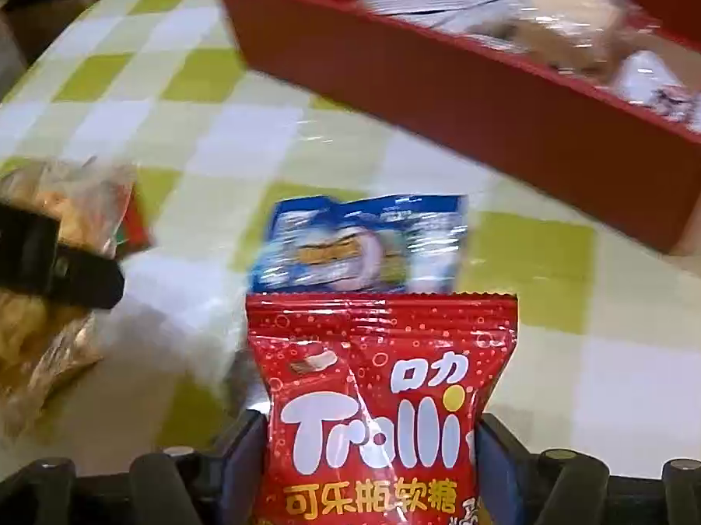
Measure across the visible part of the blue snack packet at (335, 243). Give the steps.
Physical size ≈ 9.2 cm
Edges: (263, 243), (464, 243)
Size in pixels = 464 − 263 = 201 px
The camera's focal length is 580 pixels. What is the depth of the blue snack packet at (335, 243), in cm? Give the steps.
Distance = focal length × physical size / size in pixels = 580 × 9.2 / 201 = 26.5 cm
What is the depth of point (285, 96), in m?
0.330
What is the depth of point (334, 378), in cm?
13.5
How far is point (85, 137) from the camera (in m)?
0.347
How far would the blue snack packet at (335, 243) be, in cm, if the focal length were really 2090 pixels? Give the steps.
Distance = focal length × physical size / size in pixels = 2090 × 9.2 / 201 = 95.7 cm
